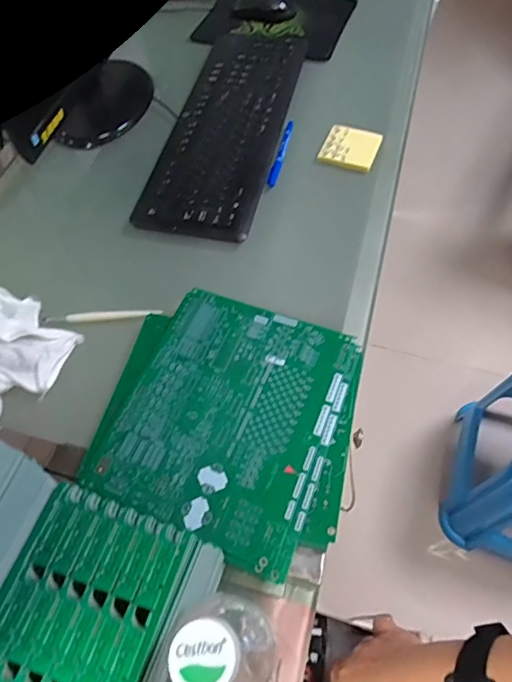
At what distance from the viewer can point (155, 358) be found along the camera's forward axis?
1.762ft

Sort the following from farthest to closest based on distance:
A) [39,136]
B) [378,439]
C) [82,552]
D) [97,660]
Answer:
[378,439] → [39,136] → [82,552] → [97,660]

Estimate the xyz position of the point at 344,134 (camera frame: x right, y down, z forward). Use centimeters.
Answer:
(13.1, -30.8, 73.6)

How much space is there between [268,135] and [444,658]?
65.8 centimetres

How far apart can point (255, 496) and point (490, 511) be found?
0.788 metres

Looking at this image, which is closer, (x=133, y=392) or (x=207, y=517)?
(x=207, y=517)

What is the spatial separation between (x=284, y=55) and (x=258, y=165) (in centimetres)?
25.1

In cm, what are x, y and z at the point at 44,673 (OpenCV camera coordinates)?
(-10.4, 16.4, 24.4)

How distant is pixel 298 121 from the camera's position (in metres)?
0.747

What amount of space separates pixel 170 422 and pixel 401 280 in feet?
3.994

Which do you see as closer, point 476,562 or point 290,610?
point 290,610

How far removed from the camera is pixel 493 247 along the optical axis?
1.511m

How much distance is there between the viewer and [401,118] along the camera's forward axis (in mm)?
750

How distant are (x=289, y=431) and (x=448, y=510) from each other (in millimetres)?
840

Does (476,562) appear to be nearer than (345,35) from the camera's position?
No

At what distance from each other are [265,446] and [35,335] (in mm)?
301

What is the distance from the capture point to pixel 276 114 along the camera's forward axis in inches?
29.38

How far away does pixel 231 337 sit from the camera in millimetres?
546

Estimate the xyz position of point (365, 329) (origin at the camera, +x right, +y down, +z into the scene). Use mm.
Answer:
(128, -13, 581)

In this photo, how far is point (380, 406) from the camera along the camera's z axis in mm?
1311

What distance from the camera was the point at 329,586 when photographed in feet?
3.562

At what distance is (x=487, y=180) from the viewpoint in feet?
5.757

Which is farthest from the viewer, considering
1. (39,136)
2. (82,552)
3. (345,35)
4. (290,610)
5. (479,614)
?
(479,614)
